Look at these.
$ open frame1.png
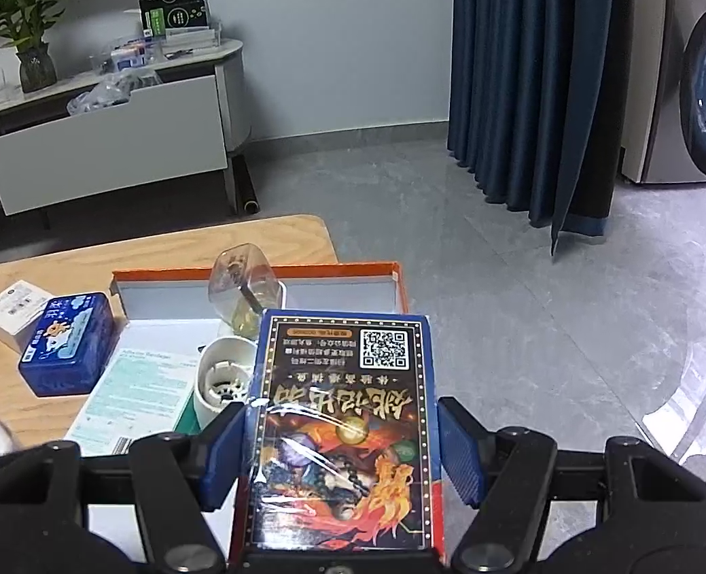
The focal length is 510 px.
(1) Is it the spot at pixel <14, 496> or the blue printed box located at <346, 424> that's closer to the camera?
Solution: The spot at pixel <14, 496>
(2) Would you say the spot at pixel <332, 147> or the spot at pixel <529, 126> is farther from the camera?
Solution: The spot at pixel <332, 147>
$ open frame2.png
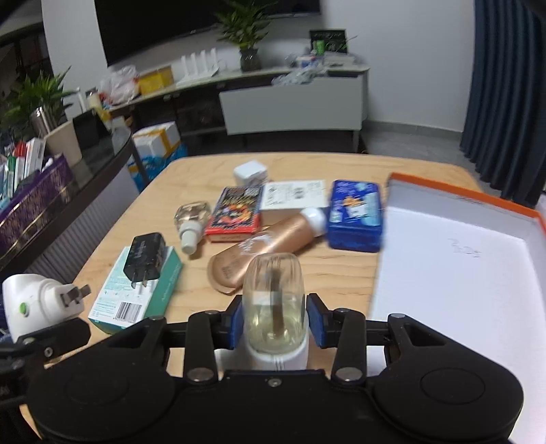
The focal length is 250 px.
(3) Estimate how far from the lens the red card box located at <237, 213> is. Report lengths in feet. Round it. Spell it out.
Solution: One foot
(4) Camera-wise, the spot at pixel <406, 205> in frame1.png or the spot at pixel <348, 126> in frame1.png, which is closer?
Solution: The spot at pixel <406, 205> in frame1.png
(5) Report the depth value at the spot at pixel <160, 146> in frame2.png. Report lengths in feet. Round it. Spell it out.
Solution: Three feet
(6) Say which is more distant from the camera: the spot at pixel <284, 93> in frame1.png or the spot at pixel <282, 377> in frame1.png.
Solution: The spot at pixel <284, 93> in frame1.png
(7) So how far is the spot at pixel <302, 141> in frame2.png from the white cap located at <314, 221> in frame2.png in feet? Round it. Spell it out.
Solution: Four feet
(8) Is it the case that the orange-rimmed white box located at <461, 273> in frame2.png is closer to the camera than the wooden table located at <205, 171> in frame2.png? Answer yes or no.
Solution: Yes
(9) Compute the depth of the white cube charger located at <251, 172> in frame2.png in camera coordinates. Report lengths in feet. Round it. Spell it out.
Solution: One foot
